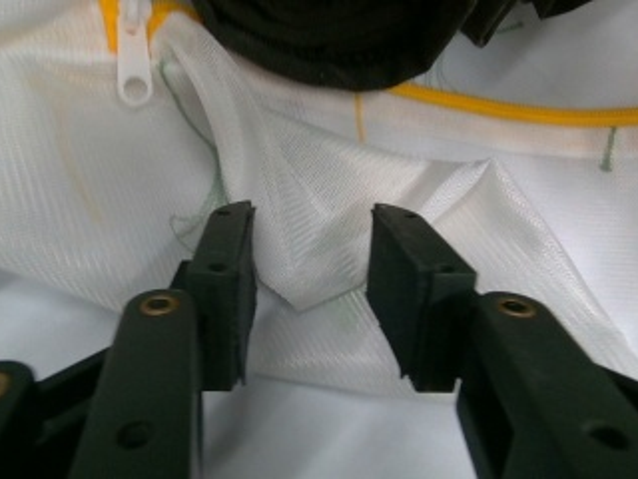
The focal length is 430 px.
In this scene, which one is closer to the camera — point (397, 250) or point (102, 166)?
point (397, 250)

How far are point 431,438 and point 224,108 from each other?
9.8 cm

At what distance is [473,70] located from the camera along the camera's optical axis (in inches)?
6.06

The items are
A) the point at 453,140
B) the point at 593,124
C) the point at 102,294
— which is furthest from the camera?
the point at 593,124

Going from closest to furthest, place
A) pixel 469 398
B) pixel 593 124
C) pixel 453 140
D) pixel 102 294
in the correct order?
pixel 469 398
pixel 102 294
pixel 453 140
pixel 593 124

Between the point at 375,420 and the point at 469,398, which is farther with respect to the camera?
the point at 375,420

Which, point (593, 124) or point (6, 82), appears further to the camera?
point (593, 124)

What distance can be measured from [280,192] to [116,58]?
0.053 meters

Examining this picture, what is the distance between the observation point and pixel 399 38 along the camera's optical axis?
12.2cm

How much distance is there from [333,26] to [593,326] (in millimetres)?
106

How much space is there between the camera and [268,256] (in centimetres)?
9.9

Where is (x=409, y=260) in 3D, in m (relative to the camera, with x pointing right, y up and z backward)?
(0.015, -0.003, -0.073)

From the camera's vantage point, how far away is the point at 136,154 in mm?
102

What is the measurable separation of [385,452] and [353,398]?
0.057 feet

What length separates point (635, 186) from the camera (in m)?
0.161

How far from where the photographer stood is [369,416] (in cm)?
10.9

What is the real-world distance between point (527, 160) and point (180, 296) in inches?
4.82

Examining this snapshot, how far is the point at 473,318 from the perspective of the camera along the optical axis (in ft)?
0.218

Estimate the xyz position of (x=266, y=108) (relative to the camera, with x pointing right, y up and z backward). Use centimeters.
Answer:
(-1.4, 3.5, -11.4)

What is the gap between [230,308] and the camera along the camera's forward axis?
64 mm

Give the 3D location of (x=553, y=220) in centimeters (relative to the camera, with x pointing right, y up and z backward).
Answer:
(7.2, 0.6, -14.0)

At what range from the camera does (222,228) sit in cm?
7.9

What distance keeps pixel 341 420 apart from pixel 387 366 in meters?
0.020
